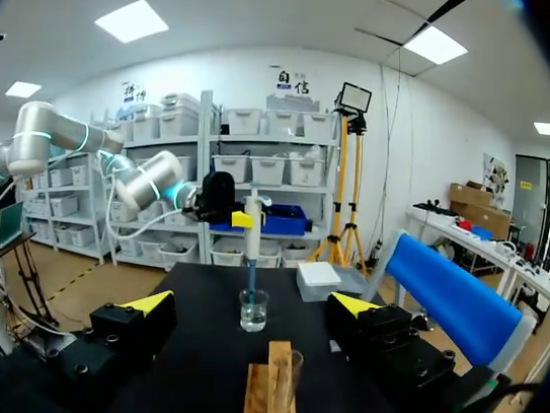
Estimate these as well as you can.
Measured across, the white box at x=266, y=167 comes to 10 in.
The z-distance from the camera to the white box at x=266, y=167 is 66 in.
